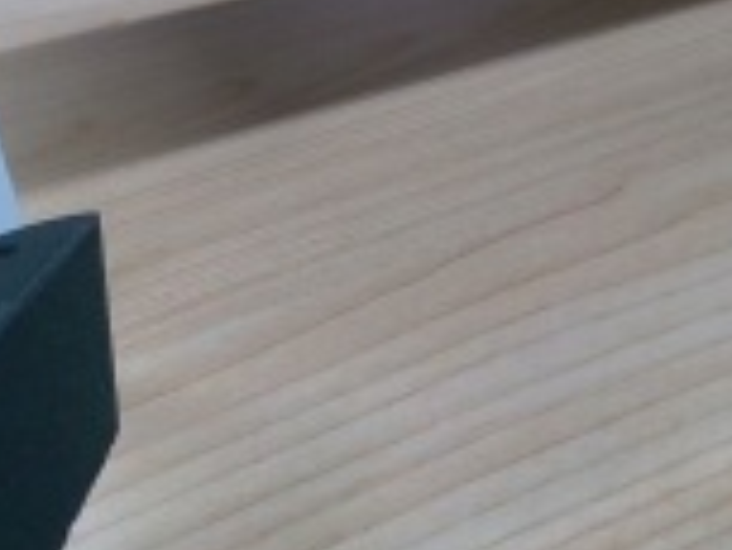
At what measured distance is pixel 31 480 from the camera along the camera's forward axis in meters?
0.083

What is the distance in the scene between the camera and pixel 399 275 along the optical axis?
10.38 inches

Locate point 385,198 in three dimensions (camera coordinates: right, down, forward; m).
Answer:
(0.005, -0.022, 0.293)

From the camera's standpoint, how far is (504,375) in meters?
0.231

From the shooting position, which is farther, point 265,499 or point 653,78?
point 653,78

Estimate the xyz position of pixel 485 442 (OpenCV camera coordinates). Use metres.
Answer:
(0.025, 0.034, 0.216)

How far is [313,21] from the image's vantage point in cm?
39.4

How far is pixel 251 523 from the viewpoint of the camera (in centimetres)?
20.2

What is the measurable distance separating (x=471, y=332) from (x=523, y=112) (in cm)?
11.0

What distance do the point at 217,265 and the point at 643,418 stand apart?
0.376 feet

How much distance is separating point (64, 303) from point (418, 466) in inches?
5.22

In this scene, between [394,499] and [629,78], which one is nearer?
[394,499]

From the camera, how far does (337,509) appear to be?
0.204m

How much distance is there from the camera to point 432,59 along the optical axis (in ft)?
1.194

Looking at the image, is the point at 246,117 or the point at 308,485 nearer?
the point at 308,485

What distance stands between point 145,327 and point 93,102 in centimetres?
12.6

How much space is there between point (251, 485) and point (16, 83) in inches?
8.42

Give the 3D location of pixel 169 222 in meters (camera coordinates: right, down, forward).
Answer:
(-0.054, -0.015, 0.287)

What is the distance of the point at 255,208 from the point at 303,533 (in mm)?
116

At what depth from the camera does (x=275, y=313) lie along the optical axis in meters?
0.253

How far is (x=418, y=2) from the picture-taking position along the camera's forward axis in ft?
1.323
